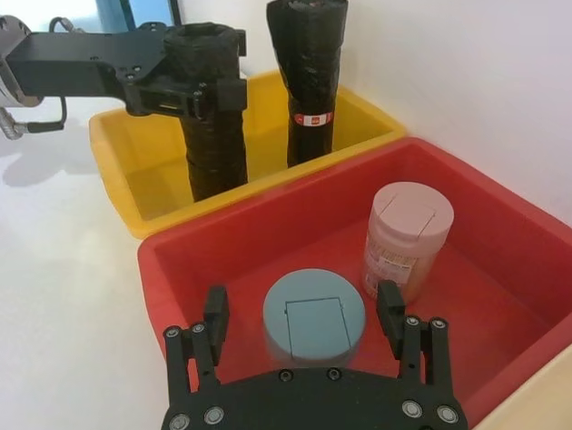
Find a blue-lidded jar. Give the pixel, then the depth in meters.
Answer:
(314, 316), 0.162 meters

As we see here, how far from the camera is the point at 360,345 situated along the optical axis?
240mm

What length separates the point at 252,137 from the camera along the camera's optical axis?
0.430 metres

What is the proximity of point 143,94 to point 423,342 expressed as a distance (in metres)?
0.203

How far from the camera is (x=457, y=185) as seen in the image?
10.78 inches

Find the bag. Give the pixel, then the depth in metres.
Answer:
[215,146], 0.264 metres

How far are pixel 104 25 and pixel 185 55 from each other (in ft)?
6.029

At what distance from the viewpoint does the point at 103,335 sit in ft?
0.850

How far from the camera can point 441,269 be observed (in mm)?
282

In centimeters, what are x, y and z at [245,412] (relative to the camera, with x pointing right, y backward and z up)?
(-1.2, -10.2, -5.6)

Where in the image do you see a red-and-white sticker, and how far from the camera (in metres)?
(313, 119), 0.314 metres

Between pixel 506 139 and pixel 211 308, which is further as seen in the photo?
pixel 506 139

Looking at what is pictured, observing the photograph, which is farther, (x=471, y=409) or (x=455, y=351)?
(x=455, y=351)

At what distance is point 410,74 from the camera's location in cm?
29.9

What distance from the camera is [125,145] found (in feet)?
1.179

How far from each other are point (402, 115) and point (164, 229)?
22.9 centimetres

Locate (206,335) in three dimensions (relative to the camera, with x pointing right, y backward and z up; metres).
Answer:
(-0.032, -0.145, -0.049)

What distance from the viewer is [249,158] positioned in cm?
40.6

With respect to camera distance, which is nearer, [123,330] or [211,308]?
[211,308]

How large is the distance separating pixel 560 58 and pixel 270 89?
27.5 cm
